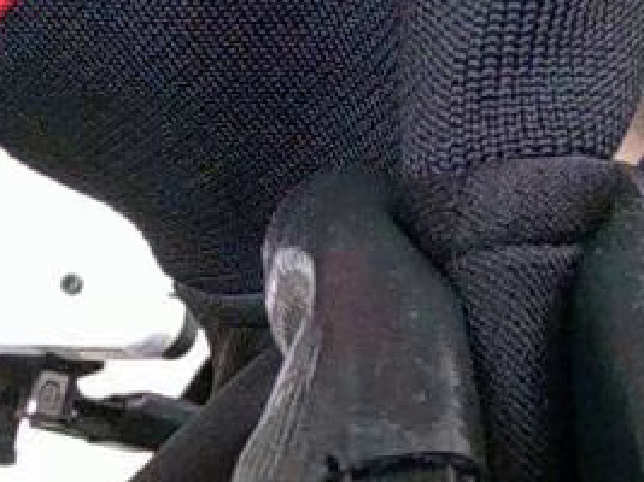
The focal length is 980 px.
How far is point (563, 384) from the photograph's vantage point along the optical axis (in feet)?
0.229

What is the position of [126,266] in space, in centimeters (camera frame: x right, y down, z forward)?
(-5.0, 0.7, 25.5)

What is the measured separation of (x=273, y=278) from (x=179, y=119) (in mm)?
38

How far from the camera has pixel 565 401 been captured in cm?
6.9

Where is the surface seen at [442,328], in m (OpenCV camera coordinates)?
(0.009, 0.006, 0.068)

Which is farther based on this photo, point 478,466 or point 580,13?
point 580,13

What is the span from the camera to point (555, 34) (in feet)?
0.274

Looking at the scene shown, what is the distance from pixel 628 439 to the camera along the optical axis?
0.198ft

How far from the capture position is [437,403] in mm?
62

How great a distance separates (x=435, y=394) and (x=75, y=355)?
212 millimetres

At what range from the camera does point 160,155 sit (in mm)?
127

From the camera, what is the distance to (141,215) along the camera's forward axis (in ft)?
0.445

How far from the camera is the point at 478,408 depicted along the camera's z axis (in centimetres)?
6.4

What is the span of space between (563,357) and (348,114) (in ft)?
0.181

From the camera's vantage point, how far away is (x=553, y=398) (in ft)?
0.228

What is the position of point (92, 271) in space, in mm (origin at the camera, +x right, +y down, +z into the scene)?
(-58, 8, 255)

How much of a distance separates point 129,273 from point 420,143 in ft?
0.584

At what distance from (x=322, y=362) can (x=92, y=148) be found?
0.227 ft
